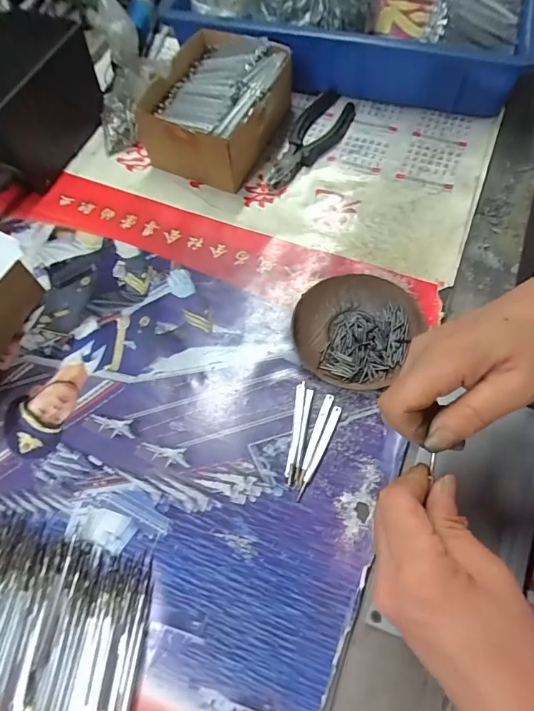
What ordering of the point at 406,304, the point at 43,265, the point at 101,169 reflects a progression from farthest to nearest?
the point at 101,169
the point at 43,265
the point at 406,304

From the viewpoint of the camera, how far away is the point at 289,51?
47.5cm

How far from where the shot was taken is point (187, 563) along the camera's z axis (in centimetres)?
33.4

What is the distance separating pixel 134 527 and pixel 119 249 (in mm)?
280

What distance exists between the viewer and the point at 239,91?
453 mm

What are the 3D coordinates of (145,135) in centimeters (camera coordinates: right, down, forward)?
(-12.9, -23.5, 45.9)

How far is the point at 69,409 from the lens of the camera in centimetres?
39.0

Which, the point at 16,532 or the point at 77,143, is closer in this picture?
the point at 16,532

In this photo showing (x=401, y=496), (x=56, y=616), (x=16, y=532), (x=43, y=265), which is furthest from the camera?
(x=43, y=265)

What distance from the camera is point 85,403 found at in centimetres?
39.1

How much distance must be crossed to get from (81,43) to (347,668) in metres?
0.624

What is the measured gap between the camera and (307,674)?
0.299 metres

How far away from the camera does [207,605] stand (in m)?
0.321

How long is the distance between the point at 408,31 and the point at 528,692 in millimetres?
737

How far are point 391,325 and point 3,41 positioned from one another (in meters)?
0.465

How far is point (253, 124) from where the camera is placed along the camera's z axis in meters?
0.452

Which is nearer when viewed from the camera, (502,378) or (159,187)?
(502,378)

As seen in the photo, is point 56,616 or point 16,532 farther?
point 16,532

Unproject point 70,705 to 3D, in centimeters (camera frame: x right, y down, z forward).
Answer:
(-13.0, 23.2, 28.6)

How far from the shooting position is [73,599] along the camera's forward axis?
31.4 centimetres

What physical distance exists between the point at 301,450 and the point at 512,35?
0.533 metres

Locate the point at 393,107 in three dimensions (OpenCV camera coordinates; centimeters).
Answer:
(15.4, -30.2, 52.5)

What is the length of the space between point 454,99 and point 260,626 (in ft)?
1.869
